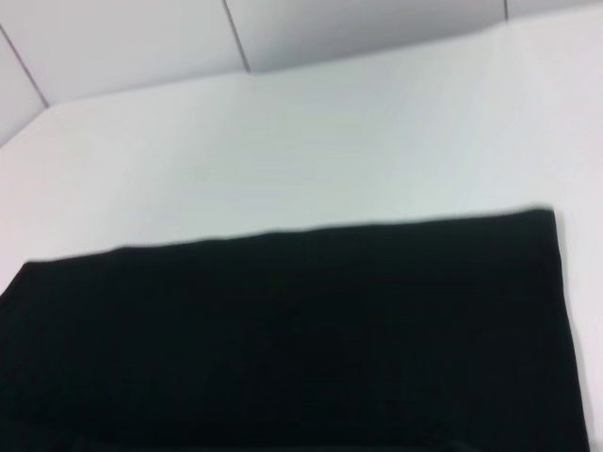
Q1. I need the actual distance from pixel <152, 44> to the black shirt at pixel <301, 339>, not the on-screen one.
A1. 0.649 meters

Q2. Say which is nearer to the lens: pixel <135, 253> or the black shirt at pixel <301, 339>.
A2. the black shirt at pixel <301, 339>

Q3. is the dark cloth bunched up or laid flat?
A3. It looks laid out mostly flat.

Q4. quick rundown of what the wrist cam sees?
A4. A large piece of black cloth lies on a plain white surface and fills the lower part of the view. Behind it is a pale grey backdrop with a few thin dark lines running up it. The image is a bit blurry.

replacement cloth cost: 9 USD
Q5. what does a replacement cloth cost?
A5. 9 USD

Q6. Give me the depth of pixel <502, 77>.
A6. 0.651 meters

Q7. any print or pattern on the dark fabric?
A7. no, looks plain

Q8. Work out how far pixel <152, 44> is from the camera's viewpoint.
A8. 0.905 meters

